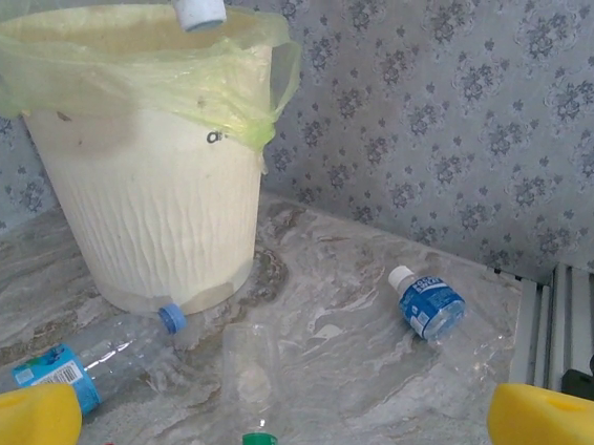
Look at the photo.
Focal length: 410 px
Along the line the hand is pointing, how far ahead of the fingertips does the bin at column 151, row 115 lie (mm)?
268 mm
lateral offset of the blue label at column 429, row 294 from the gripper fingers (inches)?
right 6.6 in
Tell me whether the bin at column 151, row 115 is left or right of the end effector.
left
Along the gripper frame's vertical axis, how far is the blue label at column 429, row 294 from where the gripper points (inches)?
down 6.8 in
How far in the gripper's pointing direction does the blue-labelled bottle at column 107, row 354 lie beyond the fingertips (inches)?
9.6 in
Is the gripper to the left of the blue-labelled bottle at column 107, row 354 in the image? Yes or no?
no
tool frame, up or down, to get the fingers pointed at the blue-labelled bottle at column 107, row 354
down
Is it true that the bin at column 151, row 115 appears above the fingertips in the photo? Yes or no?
yes
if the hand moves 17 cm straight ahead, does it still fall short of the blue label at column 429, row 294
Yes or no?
yes
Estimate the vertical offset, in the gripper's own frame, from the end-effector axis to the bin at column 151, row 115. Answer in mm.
up 29 mm
